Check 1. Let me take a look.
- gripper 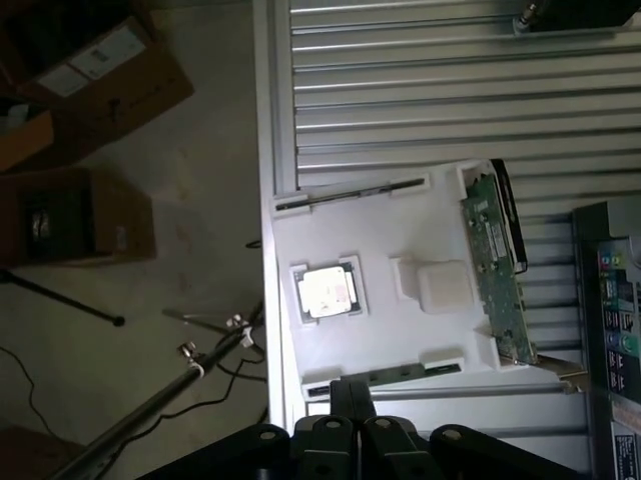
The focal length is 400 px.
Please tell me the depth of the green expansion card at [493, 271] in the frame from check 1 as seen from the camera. approximately 32.0 centimetres
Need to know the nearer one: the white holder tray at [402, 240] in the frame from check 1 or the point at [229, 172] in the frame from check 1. the white holder tray at [402, 240] in the frame from check 1
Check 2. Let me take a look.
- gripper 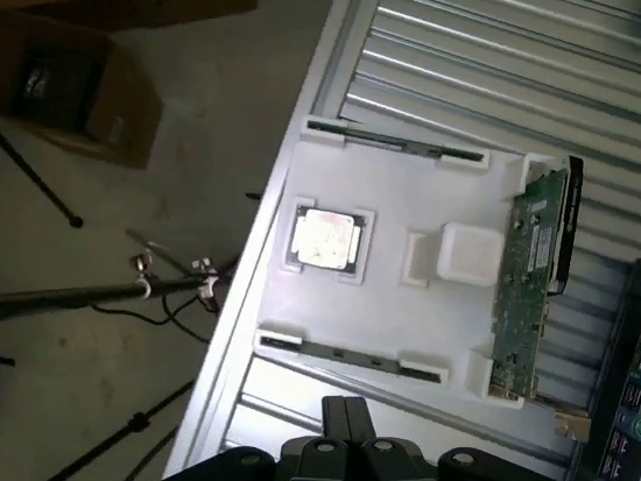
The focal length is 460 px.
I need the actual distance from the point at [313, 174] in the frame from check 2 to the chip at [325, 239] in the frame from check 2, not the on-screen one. approximately 5.6 centimetres
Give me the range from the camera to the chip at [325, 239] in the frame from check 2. approximately 35.3 centimetres
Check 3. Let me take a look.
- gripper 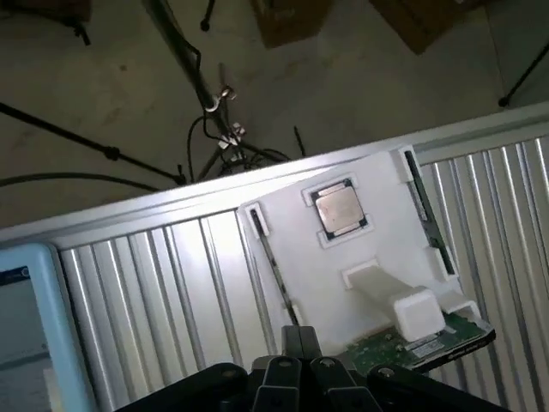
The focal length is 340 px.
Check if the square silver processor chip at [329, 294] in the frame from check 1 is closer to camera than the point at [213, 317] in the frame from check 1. yes
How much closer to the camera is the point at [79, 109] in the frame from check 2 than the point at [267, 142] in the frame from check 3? 17.8 centimetres
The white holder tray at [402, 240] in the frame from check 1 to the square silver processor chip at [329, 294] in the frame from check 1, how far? approximately 8.5 centimetres
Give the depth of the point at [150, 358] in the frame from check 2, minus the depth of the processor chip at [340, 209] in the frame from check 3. 85.3 centimetres
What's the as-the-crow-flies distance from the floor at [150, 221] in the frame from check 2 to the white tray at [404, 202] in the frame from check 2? approximately 101.7 centimetres
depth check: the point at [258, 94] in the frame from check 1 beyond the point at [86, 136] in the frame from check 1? no
